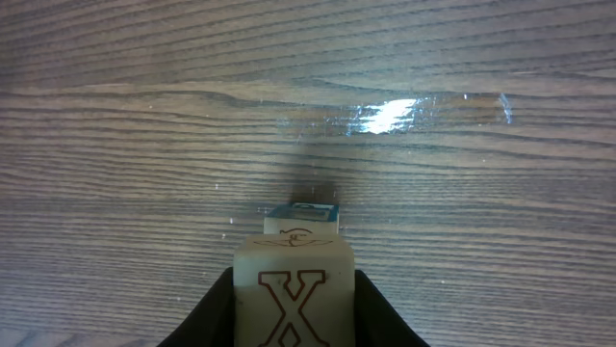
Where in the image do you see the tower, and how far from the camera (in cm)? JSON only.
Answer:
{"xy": [297, 253], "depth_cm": 8.3}

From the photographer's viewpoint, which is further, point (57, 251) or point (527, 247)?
point (57, 251)

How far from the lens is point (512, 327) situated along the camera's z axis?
0.577 feet

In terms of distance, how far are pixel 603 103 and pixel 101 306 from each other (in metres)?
0.323

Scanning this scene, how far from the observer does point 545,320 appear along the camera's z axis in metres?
0.174

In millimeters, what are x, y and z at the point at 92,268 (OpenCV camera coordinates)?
(-140, 63, 204)

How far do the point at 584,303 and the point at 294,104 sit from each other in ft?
0.645

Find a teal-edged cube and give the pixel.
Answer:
[301, 218]

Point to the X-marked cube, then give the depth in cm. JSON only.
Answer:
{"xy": [293, 294], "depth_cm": 8.1}

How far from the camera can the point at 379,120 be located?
180 mm

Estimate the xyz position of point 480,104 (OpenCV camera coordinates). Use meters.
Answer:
(0.098, -0.038, 0.173)

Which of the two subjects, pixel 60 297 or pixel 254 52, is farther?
pixel 60 297

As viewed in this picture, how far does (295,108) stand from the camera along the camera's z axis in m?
0.185

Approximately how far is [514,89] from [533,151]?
0.119 feet

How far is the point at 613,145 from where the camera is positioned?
0.166 meters

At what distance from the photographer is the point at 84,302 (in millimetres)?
206

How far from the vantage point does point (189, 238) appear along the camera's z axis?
0.643 feet

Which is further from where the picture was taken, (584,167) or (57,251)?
(57,251)

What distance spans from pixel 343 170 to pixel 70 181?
0.178m

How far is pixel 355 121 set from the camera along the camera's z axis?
0.595 feet
